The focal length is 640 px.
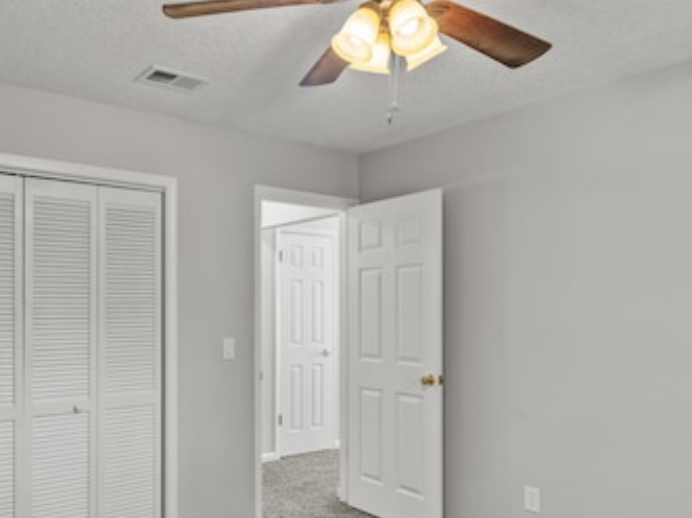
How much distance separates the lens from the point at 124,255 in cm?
326

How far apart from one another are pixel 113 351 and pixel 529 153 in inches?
94.5

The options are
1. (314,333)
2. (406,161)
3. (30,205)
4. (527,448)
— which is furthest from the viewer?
(314,333)

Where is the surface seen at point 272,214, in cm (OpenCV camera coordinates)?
(-68, -40, 584)

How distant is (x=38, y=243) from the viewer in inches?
116

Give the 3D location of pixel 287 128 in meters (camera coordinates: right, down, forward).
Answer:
(-0.36, -0.75, 3.78)

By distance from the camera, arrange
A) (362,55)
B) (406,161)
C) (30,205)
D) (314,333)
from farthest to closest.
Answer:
(314,333) → (406,161) → (30,205) → (362,55)

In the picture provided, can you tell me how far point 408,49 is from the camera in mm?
1743

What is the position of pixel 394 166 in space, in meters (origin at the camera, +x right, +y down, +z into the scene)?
(0.28, -0.58, 4.25)

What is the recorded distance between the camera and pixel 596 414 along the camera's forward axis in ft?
10.7

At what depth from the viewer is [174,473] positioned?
3347 millimetres

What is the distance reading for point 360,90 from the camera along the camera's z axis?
10.6 feet

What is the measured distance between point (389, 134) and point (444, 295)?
1016 millimetres

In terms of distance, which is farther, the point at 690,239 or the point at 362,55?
the point at 690,239

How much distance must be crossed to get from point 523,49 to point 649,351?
1.71m

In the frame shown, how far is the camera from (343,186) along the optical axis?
4.39 metres

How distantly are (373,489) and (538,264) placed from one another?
1738 millimetres

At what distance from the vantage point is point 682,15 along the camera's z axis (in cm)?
264

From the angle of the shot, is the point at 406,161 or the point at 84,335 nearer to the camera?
the point at 84,335

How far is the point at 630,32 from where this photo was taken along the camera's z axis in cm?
277

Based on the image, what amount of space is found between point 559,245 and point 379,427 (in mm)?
1522

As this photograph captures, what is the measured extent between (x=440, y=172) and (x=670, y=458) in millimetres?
1897

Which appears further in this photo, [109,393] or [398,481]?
[398,481]
